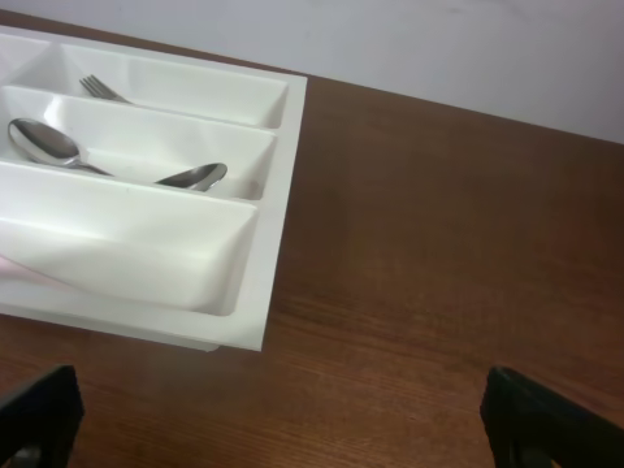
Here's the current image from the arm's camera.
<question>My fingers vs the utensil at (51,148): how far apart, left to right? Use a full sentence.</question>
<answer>For the fingers to line up with the utensil at (51,148), the hand should shift 0.194 metres to the left.</answer>
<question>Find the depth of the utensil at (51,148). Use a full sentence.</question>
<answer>Measured from the camera, the utensil at (51,148) is 0.357 metres away.</answer>
